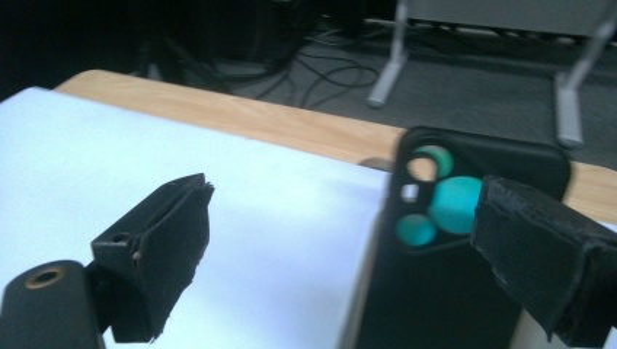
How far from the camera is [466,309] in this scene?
16.7 cm

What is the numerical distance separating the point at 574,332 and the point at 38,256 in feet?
1.232

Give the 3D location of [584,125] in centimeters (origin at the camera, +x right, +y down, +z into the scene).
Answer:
(111.8, -19.5, 127.0)

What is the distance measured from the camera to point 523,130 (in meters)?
1.281

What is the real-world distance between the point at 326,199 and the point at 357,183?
0.120 feet

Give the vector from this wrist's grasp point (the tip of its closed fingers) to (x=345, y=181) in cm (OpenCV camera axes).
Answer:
(3.0, 0.1, 21.0)

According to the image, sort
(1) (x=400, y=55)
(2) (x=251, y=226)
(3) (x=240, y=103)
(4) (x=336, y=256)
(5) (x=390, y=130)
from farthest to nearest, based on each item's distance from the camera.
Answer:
1. (1) (x=400, y=55)
2. (3) (x=240, y=103)
3. (5) (x=390, y=130)
4. (2) (x=251, y=226)
5. (4) (x=336, y=256)

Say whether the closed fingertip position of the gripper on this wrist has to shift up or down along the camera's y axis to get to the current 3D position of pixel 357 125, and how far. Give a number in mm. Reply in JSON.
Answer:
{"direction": "up", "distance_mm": 69}

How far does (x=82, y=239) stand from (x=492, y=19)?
5.262ft

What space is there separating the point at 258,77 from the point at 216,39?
0.906 feet

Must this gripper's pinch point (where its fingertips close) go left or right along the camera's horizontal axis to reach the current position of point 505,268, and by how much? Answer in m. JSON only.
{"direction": "right", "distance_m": 0.041}

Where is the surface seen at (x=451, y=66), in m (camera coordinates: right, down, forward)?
(0.739, -0.553, 1.616)

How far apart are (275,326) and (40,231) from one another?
254 millimetres

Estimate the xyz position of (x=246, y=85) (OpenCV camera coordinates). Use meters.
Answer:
(-0.318, -0.463, 1.647)

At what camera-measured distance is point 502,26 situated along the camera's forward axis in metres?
1.340

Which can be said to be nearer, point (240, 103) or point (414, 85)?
point (240, 103)

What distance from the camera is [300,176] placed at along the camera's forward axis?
33.0cm

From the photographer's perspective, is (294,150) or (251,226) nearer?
(251,226)

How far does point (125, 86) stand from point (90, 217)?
11.24 inches

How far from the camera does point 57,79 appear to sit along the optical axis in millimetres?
1156

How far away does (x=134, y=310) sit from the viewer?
0.212 feet

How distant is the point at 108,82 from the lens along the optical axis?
1.729 ft

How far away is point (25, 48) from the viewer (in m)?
1.039

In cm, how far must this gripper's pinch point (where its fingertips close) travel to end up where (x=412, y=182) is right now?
6.2

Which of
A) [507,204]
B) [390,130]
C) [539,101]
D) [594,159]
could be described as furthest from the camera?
[539,101]

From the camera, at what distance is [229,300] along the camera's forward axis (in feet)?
0.814

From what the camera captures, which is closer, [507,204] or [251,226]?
[507,204]
